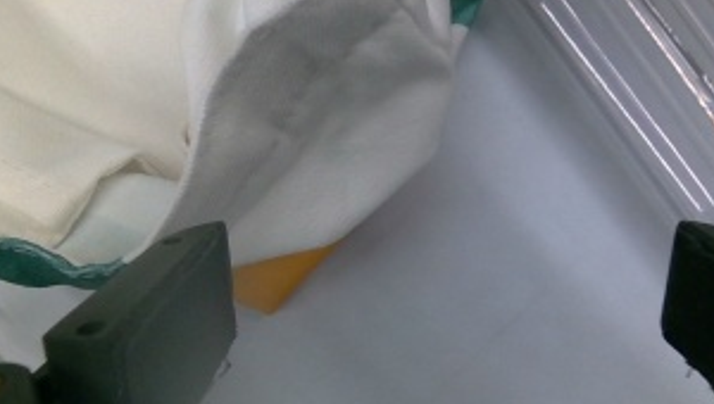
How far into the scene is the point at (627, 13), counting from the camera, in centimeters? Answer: 17.4 cm
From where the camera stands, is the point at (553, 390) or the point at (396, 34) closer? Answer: the point at (396, 34)
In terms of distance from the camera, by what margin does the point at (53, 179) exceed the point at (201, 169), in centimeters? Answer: 5.0 cm
